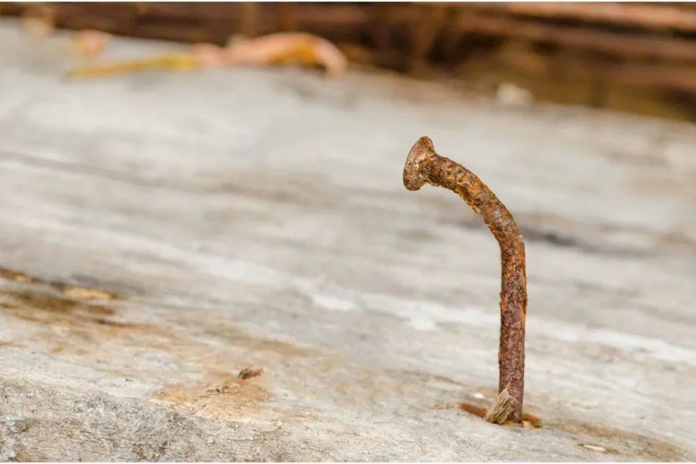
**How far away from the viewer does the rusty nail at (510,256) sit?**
0.164 meters.

